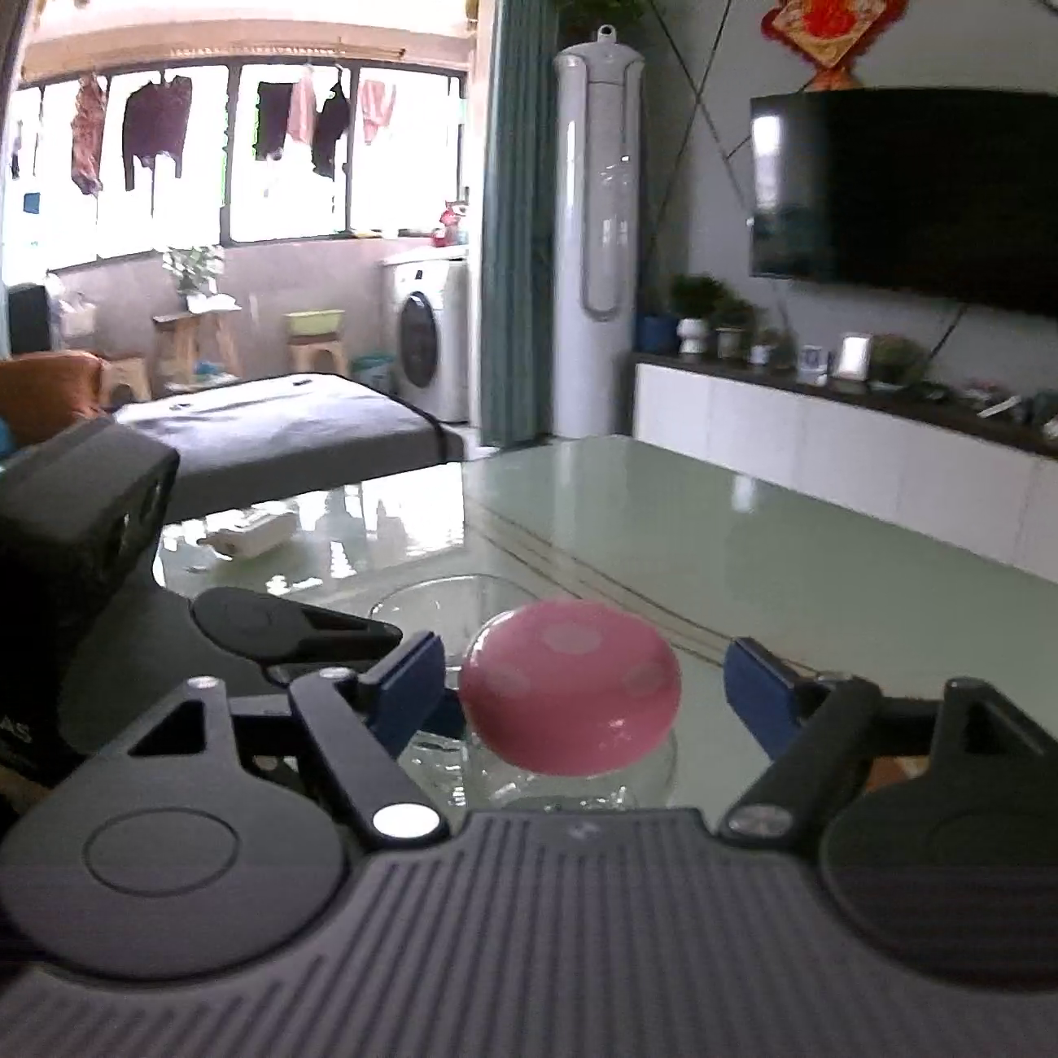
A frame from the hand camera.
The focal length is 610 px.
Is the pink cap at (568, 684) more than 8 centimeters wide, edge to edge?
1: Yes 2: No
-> 2
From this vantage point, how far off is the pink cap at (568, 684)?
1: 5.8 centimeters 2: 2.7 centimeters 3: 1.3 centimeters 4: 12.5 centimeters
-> 4
